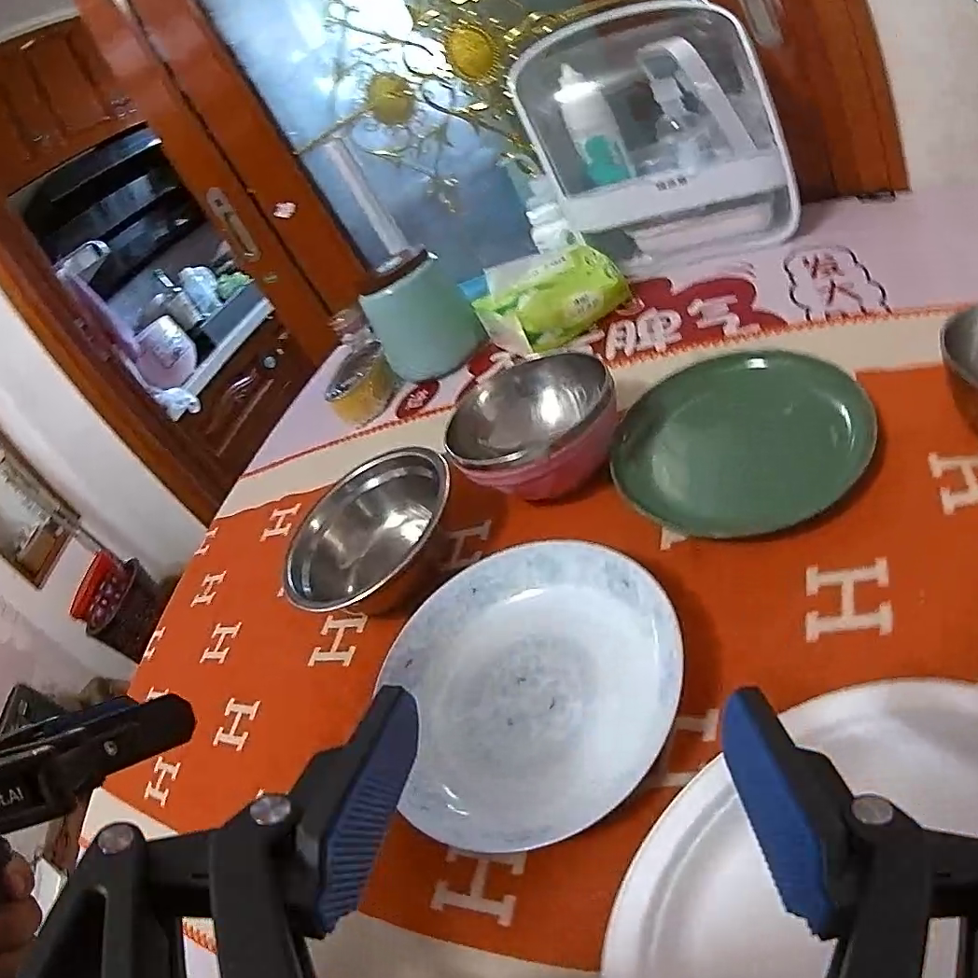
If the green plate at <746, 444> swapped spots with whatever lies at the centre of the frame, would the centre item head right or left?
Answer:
right
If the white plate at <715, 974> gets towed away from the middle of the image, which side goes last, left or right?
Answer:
left
